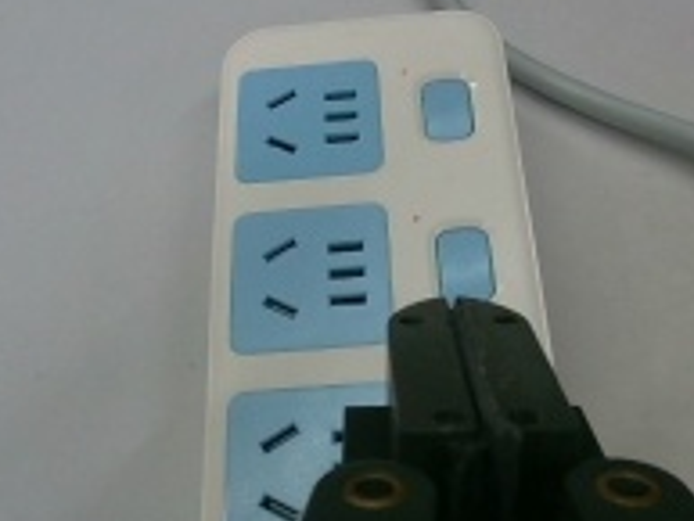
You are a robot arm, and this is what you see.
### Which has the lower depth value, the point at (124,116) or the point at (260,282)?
point at (260,282)

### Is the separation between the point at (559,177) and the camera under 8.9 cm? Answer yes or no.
No.

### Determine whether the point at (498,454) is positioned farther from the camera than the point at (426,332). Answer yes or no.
No.

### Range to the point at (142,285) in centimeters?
21

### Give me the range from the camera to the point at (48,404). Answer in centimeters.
20

